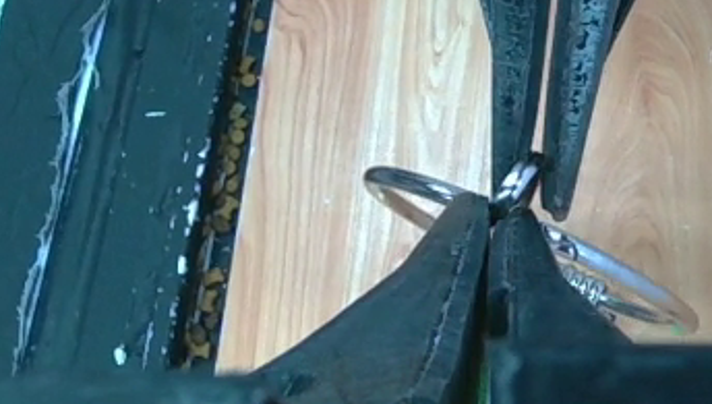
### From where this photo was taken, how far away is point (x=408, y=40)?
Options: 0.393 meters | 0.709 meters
0.393 meters

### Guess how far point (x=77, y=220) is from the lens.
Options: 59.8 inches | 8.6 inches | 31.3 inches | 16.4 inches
16.4 inches

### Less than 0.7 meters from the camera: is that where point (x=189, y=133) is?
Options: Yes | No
Yes

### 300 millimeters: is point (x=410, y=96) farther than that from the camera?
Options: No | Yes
Yes

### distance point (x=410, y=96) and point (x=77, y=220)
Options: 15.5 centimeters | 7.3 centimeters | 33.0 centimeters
15.5 centimeters

